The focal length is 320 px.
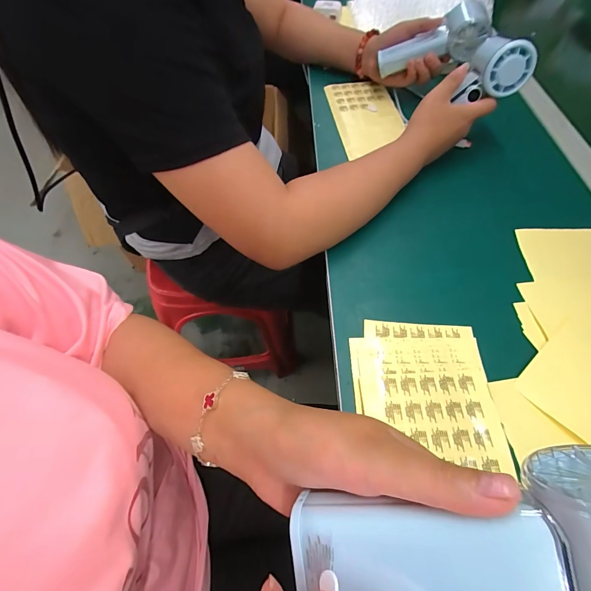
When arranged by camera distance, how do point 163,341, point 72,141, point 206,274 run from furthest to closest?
1. point 206,274
2. point 72,141
3. point 163,341

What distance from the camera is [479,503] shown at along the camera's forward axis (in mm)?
119

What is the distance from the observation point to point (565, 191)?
38.7 cm

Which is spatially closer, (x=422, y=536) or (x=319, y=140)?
(x=422, y=536)

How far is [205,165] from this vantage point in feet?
0.93

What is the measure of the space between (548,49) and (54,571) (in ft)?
5.26

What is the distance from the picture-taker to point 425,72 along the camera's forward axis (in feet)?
1.58

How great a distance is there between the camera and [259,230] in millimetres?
318

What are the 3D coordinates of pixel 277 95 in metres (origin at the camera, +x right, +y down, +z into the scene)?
(-0.063, -0.732, 1.166)

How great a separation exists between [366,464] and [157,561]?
0.789 feet

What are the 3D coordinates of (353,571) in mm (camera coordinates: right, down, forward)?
(23, 110, 132)

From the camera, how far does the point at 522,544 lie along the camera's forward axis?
118 millimetres

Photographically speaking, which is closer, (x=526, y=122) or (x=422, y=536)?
(x=422, y=536)

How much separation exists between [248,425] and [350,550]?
0.07 metres

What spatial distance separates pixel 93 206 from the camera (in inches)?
38.21

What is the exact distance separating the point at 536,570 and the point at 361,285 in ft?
0.84

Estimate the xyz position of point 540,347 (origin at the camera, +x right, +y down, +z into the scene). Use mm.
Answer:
(231, 48, 298)

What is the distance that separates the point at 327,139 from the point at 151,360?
1.360 ft

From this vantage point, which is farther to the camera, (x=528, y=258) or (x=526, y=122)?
(x=526, y=122)

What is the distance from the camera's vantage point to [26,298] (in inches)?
8.65

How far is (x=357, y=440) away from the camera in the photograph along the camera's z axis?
14.6 centimetres

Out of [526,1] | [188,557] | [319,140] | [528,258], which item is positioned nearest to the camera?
[188,557]
